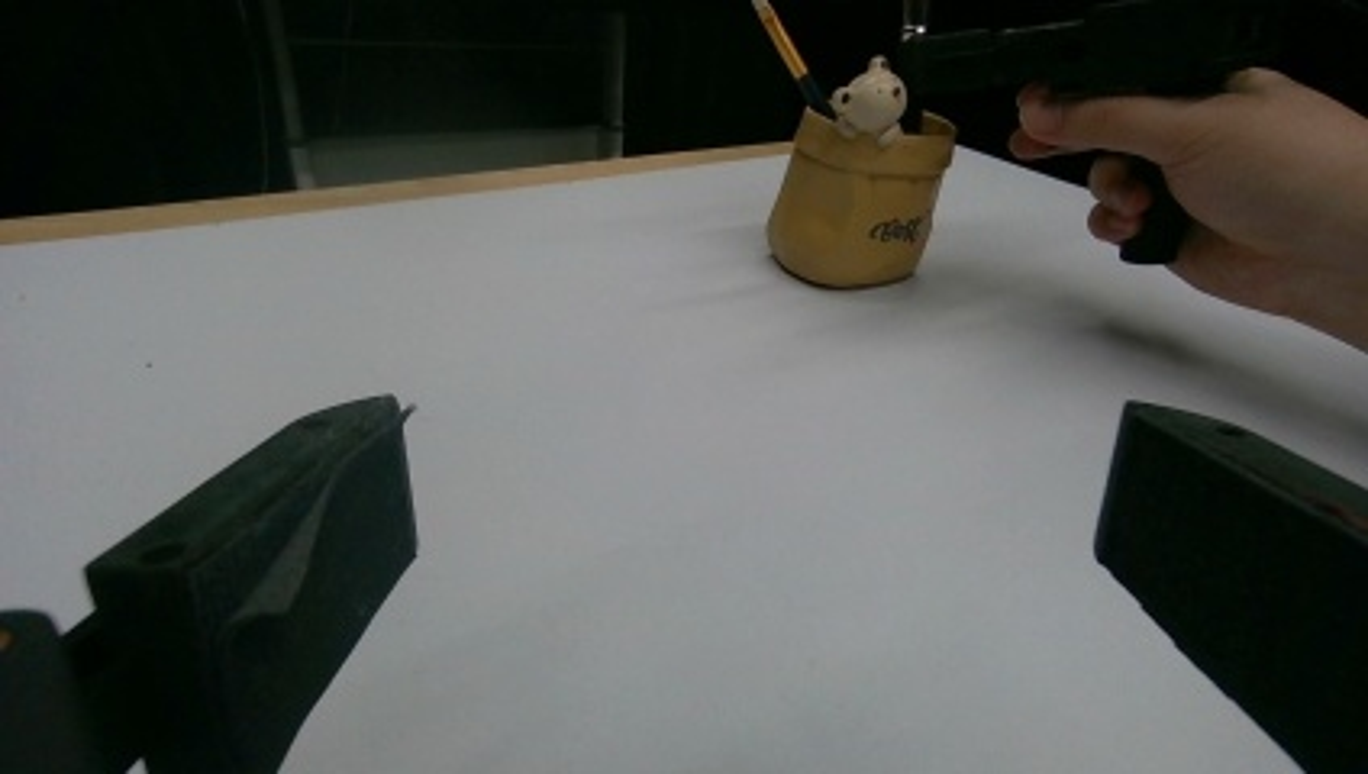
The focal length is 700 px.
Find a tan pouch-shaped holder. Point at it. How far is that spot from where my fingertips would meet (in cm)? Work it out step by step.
Where the fingertips would meet: at (744, 434), depth ≈ 11.4 cm
Tan pouch-shaped holder: at (853, 214), depth ≈ 33.1 cm
Forward = object depth − fingertip depth = 33.1 − 11.4 = 21.7 cm
Right of the fingertips ≈ 7.0 cm
Down from the fingertips ≈ -9.0 cm
Distance = √(forward² + right² + down²) = √(21.7² + 7.0² + (-9.0)²) = 24.5 cm
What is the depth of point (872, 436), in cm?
25.5
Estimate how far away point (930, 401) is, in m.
0.278
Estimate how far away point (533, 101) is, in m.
1.684
